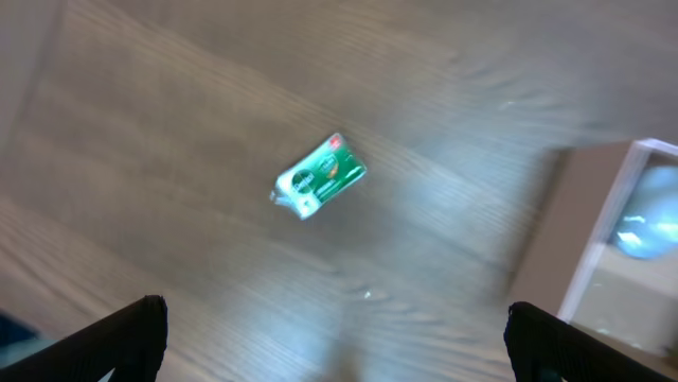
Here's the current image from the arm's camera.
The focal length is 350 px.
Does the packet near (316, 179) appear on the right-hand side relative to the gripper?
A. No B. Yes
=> A. No
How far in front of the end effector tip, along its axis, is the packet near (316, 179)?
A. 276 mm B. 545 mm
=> A. 276 mm
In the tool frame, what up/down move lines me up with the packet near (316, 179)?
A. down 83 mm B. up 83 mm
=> A. down 83 mm
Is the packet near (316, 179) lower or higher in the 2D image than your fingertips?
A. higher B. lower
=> A. higher
